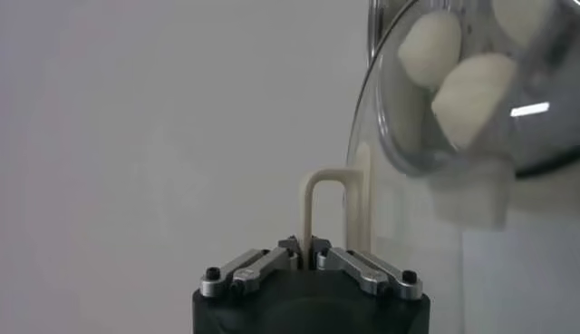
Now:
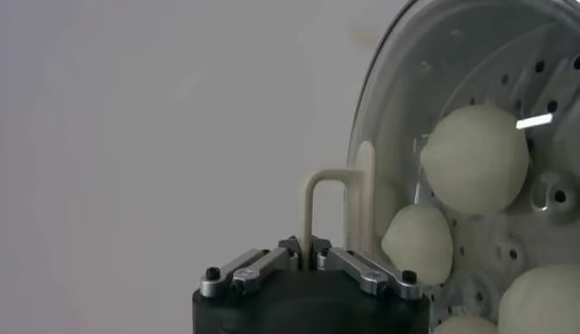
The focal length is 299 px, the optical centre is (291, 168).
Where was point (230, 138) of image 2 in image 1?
[252, 25]
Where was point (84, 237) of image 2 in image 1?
[123, 124]
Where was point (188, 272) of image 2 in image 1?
[218, 152]
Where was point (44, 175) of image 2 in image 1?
[83, 68]
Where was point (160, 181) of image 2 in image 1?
[189, 69]
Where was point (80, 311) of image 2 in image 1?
[124, 190]
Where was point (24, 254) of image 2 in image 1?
[72, 140]
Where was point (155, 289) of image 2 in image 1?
[190, 168]
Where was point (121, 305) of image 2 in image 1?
[160, 183]
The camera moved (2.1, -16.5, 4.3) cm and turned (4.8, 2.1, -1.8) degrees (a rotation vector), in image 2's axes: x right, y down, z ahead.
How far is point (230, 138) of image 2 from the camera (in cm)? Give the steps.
In image 1: (252, 25)
Lens distortion: small
With the camera's turn undone = (252, 25) rotated by (-4.8, -2.1, 1.8) degrees = (246, 53)
Parallax in y = 53 - 138 = -85 px
Pixels from centre = 53 - 168 = -115 px
Depth = (focal length * move down - pixels from centre * move ahead) / parallax = (299 * (-16.5) - (-115) * 4.3) / (-85) = (-4933.5 - (-494.5)) / (-85) = -4439 / (-85) = 52.2 cm
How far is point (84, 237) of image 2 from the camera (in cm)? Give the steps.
In image 1: (123, 124)
Lens distortion: small
With the camera's turn undone = (123, 124) rotated by (-4.8, -2.1, 1.8) degrees = (111, 143)
Parallax in y = 143 - 237 = -94 px
Pixels from centre = 143 - 168 = -25 px
Depth = (focal length * move down - pixels from centre * move ahead) / parallax = (299 * (-16.5) - (-25) * 4.3) / (-94) = (-4933.5 - (-107.5)) / (-94) = -4826 / (-94) = 51.3 cm
